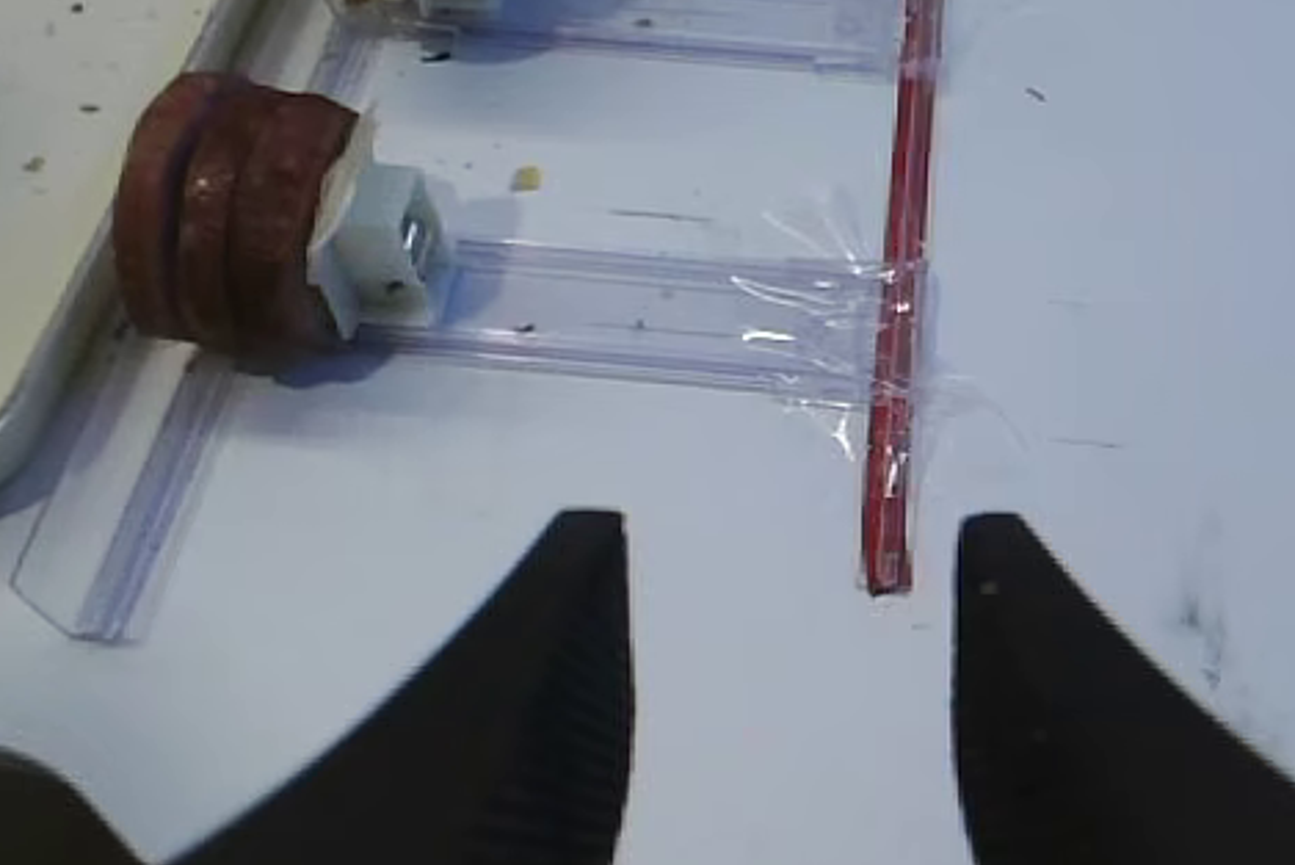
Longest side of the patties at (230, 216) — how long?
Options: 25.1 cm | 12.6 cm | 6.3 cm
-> 6.3 cm
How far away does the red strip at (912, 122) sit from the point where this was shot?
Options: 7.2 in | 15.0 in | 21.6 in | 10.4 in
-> 15.0 in
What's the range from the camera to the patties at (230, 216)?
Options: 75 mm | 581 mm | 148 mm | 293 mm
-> 293 mm
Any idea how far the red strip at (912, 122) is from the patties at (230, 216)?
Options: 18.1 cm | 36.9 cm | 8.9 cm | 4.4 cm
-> 18.1 cm
